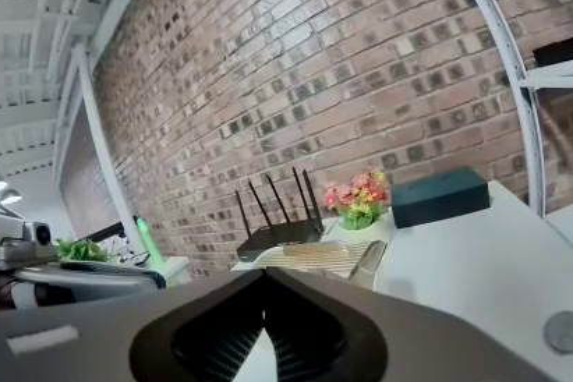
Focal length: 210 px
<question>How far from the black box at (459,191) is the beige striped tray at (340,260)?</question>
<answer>352 millimetres.</answer>
